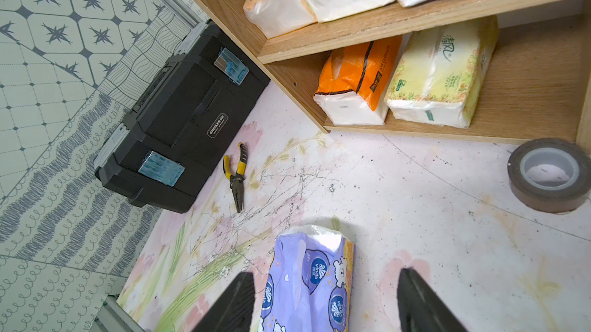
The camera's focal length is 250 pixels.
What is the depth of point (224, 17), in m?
0.284
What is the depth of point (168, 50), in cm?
75.9
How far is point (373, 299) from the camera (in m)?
0.264
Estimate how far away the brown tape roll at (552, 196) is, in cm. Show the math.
Physical span ≈ 6.1 cm
Edge pixels: (551, 138), (551, 212)
Span in the image = 212 - 138 = 74 px
Distance from the camera = focal length * physical span / span in the image = 250 * 6.1 / 74 = 20.6 cm
